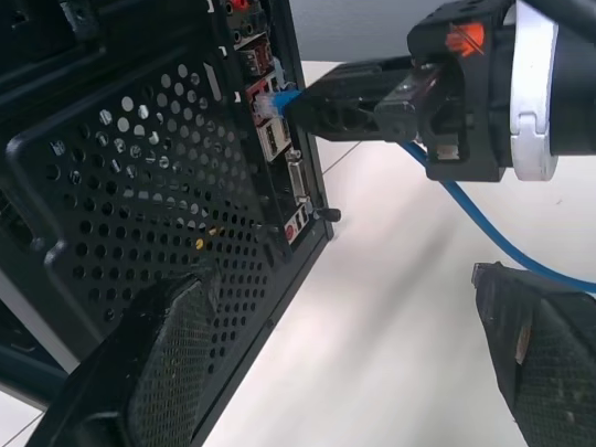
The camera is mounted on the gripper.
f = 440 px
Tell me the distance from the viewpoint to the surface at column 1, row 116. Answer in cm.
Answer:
13.0 centimeters
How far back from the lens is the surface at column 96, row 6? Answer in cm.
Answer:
15.0 centimeters
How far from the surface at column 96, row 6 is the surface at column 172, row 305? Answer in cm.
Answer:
12.4 centimeters
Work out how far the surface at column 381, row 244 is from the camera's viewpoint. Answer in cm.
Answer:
31.3 centimeters
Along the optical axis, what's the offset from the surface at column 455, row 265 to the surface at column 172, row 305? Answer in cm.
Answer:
-20.5 centimeters
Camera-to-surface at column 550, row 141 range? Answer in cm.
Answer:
13.9 centimeters
